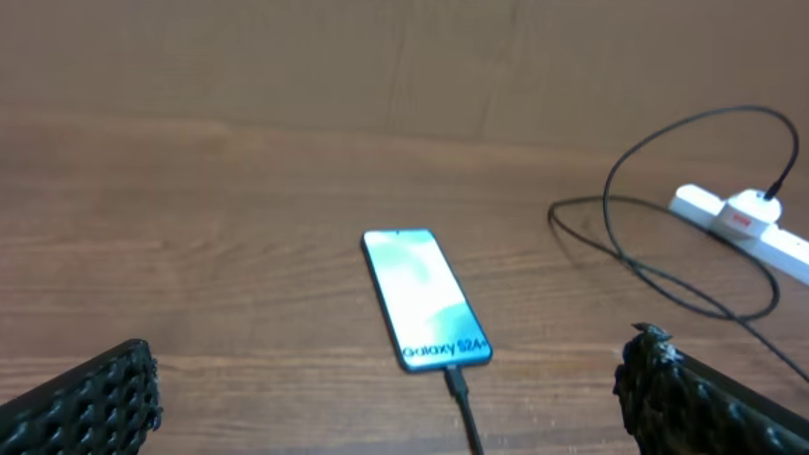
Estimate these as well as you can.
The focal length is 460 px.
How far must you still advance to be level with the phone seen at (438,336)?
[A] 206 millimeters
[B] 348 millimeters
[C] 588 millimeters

[A]

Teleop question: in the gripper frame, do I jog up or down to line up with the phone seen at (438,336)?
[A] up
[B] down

[B]

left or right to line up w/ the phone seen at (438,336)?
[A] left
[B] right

[B]

